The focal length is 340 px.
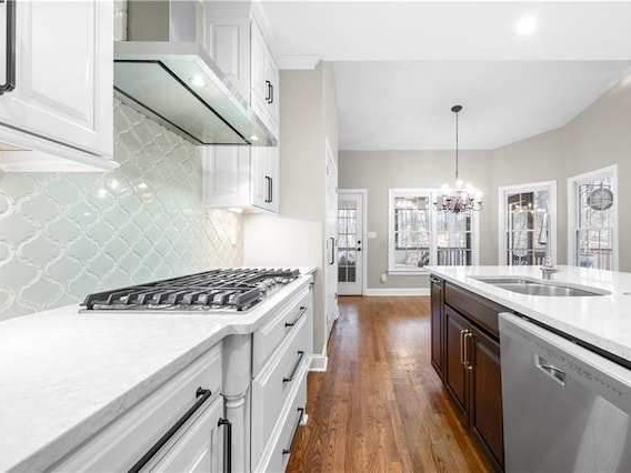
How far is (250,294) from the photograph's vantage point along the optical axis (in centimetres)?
118

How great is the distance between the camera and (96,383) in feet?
1.83

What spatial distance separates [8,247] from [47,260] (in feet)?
0.42

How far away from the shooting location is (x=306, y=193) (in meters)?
2.95

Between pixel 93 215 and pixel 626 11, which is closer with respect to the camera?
pixel 93 215

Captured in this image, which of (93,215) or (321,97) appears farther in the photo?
(321,97)

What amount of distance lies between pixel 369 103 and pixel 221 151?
3164mm

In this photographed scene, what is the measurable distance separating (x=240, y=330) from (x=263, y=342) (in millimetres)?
210

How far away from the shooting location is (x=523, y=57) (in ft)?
9.85

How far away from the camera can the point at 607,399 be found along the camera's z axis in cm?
78

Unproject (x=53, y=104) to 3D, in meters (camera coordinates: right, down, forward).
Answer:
(-0.58, -0.29, 0.76)

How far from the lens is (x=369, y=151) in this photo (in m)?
6.75

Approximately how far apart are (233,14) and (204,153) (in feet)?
2.95

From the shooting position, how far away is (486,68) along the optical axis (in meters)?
3.85

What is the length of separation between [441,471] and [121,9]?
2.56 m

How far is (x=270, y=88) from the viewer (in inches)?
100

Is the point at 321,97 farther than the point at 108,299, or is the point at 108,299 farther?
the point at 321,97

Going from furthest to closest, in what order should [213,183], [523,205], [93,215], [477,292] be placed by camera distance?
[523,205] > [213,183] > [477,292] > [93,215]

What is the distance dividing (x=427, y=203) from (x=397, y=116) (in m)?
2.16

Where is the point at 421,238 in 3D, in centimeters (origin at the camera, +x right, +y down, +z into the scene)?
(210, 3, 674)

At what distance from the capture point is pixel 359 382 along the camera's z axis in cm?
269

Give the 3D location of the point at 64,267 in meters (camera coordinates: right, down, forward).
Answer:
(-0.85, 0.10, 1.16)

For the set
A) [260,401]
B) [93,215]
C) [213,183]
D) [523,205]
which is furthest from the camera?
[523,205]
